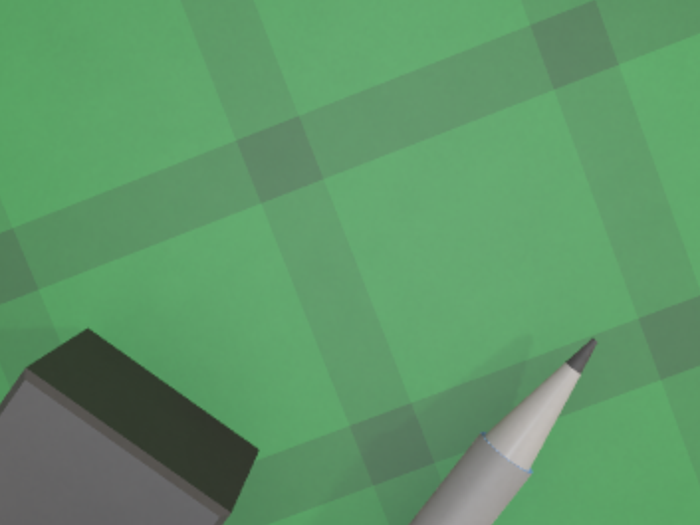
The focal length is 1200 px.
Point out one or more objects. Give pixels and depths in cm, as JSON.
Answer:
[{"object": "block", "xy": [78, 496], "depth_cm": 14.0}]

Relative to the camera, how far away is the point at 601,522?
0.549 ft

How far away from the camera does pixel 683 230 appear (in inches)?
6.38

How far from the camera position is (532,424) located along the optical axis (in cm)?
15.9

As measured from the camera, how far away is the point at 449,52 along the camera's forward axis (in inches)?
6.33

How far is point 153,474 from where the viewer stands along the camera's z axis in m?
0.139

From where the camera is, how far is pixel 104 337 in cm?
16.7

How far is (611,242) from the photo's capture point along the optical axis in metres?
0.163

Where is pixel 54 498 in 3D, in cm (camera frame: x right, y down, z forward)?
(-3.4, 2.7, 14.0)

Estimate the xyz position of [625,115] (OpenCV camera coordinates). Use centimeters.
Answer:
(3.7, -2.0, 16.1)

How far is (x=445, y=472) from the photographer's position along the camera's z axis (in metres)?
0.167
